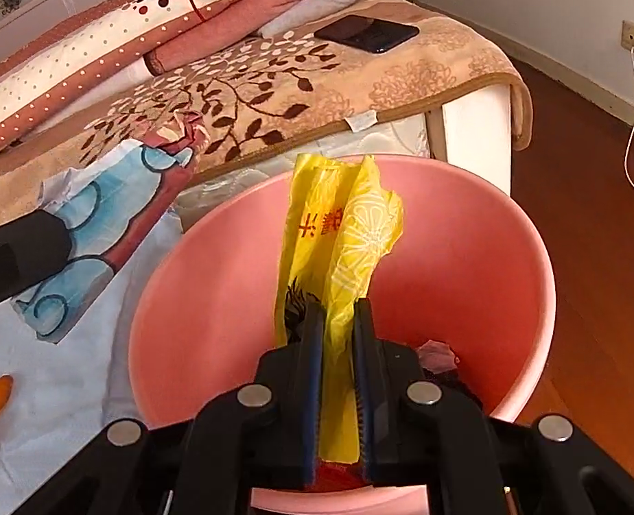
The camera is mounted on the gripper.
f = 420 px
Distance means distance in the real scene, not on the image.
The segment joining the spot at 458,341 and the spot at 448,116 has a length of 10 in.
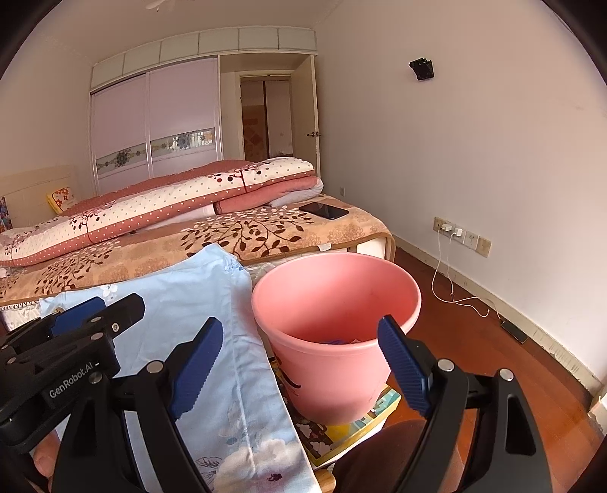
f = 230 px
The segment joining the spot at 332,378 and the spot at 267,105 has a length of 154 in.
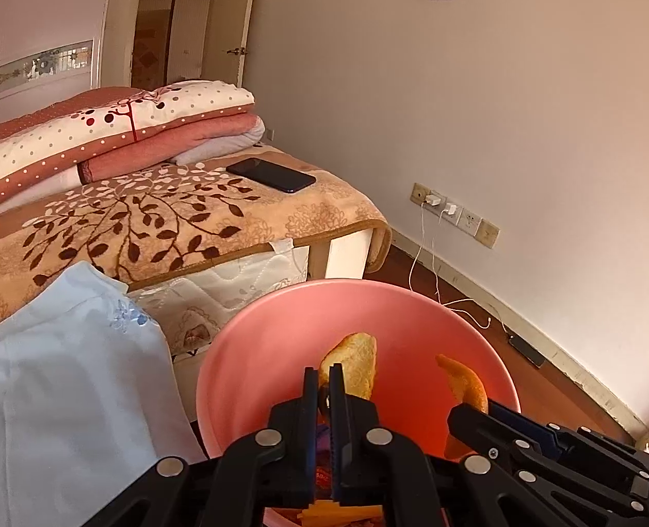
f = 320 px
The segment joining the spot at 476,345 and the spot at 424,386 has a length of 3 in.
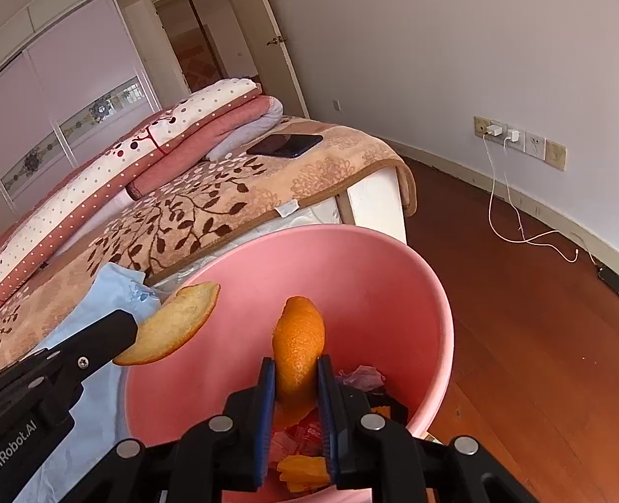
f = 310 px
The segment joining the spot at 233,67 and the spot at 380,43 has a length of 93 in.
